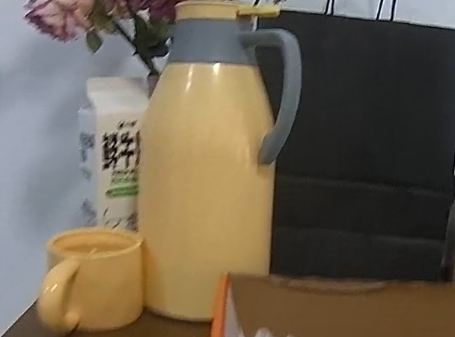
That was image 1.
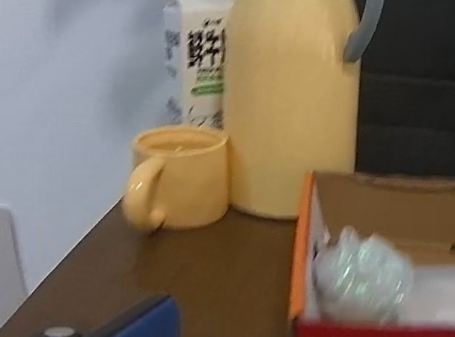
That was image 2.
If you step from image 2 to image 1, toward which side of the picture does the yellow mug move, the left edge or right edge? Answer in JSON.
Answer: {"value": "left edge"}
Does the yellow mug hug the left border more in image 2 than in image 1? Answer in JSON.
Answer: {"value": "no"}
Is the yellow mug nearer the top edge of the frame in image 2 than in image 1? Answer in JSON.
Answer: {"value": "yes"}
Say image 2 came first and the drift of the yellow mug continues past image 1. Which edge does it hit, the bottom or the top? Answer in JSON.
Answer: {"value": "the bottom"}
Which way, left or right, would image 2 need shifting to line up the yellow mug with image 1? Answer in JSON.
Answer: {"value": "left"}
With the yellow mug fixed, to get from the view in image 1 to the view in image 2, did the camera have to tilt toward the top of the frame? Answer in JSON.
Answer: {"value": "no"}
